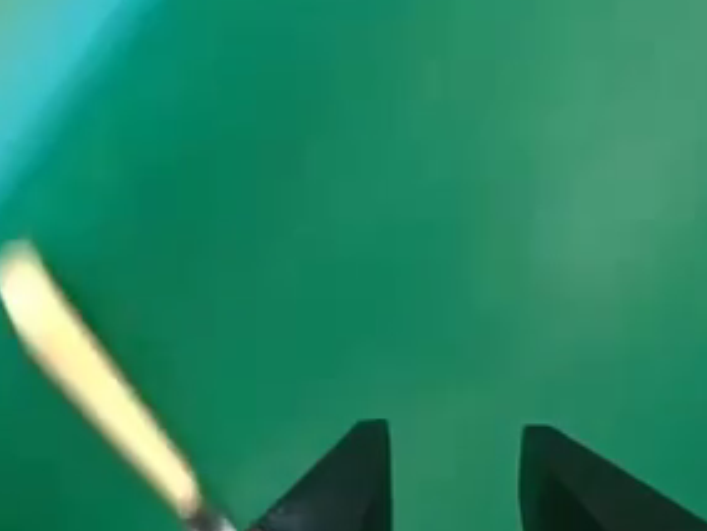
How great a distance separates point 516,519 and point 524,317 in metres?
0.078

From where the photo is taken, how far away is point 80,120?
1.020ft

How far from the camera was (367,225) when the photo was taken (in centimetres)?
30.5

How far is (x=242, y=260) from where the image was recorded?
1.012 ft

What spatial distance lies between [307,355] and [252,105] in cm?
9.5

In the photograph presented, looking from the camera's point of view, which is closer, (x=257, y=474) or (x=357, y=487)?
(x=357, y=487)

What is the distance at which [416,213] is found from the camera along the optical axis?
303mm

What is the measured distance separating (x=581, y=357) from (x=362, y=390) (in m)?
0.084

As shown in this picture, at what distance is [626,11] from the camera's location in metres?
0.295

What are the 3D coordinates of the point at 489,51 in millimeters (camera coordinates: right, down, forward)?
(50, -78, 299)

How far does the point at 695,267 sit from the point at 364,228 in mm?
124

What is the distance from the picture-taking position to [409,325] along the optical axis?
0.305m

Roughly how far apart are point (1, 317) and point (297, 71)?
148mm

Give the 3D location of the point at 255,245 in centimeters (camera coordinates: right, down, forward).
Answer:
(-3.7, -0.7, 30.8)

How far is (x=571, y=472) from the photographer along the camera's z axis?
0.087 metres

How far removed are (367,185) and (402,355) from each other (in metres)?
0.065

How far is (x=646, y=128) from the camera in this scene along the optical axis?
0.971 feet

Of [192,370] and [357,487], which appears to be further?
[192,370]

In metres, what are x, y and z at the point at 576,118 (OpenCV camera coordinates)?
(0.082, -0.054, 0.298)

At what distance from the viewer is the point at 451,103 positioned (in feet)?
0.987

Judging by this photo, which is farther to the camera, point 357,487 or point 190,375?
point 190,375
